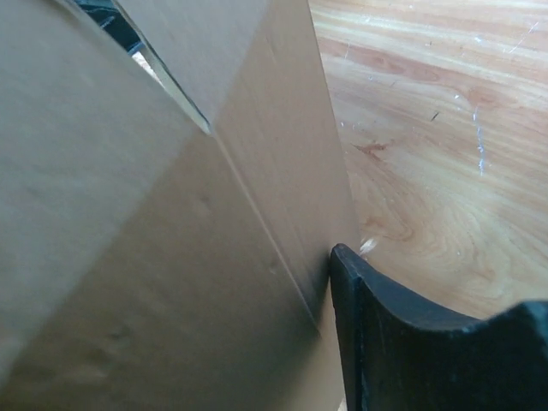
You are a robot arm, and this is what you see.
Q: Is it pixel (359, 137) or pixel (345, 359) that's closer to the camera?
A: Pixel (345, 359).
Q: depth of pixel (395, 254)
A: Around 23.0 centimetres.
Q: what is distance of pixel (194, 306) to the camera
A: Around 7.6 centimetres.
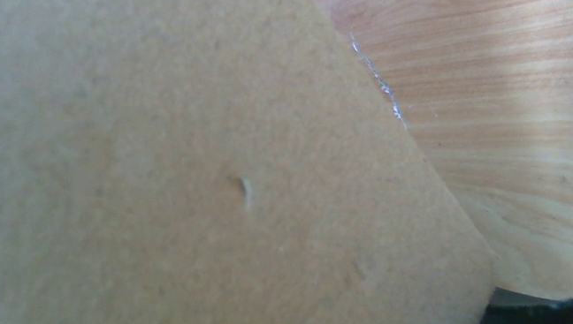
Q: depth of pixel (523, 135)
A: Around 10.6 centimetres.
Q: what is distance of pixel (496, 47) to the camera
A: Around 11.1 centimetres.
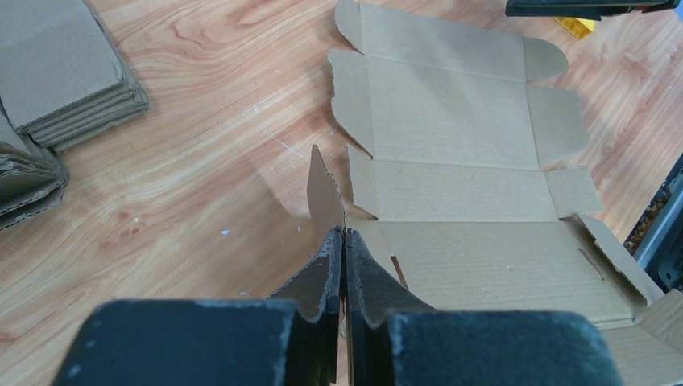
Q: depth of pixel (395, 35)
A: Around 30.3 centimetres.
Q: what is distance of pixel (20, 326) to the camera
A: Around 17.7 centimetres.
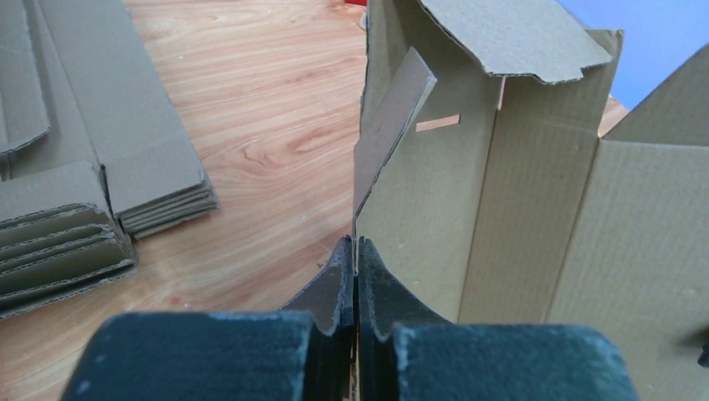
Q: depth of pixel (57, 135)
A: Around 24.3 centimetres.
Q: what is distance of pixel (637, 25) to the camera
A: Around 57.3 centimetres.
